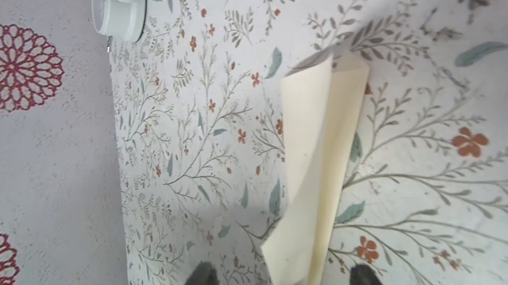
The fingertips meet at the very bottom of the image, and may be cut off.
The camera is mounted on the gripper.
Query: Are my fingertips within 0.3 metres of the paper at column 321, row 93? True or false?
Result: true
